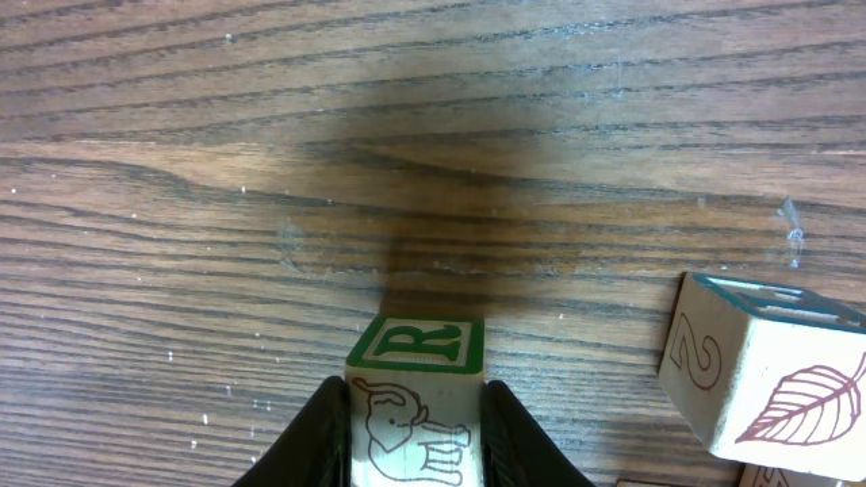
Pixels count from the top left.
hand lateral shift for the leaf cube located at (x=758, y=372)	right by 6 centimetres
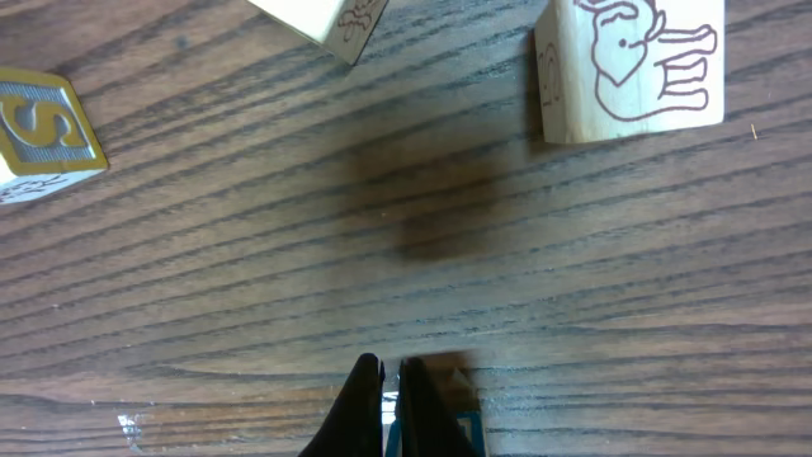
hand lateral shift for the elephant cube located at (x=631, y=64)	right by 4 centimetres
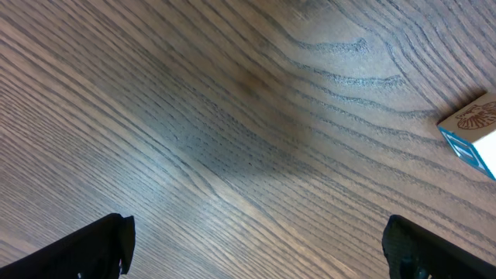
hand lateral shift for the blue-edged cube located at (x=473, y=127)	right by 12 centimetres
